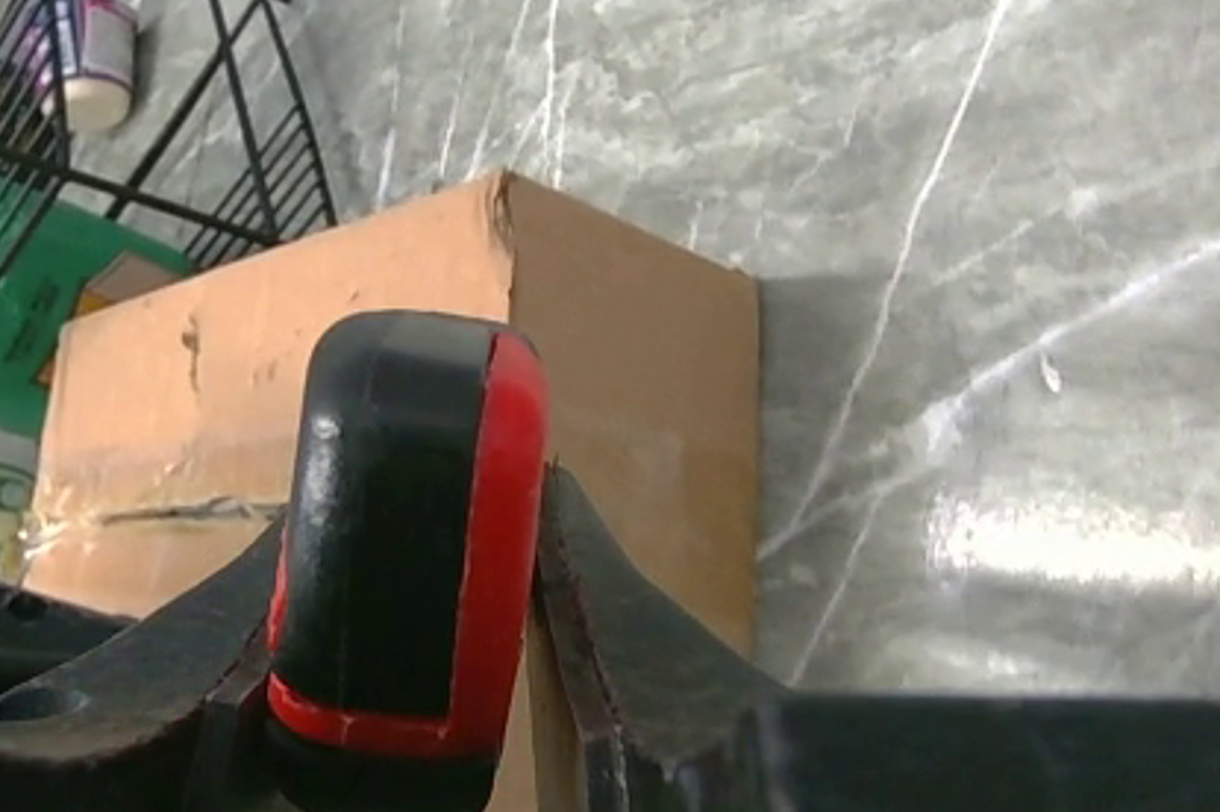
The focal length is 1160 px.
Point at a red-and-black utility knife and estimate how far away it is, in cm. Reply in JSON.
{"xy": [410, 539], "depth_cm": 8.9}
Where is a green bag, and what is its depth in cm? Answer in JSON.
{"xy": [83, 260], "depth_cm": 52.4}
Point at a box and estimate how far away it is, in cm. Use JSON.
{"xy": [166, 445], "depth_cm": 38.8}
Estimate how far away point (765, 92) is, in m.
0.365
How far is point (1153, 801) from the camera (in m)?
0.037
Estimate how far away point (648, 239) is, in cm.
31.2
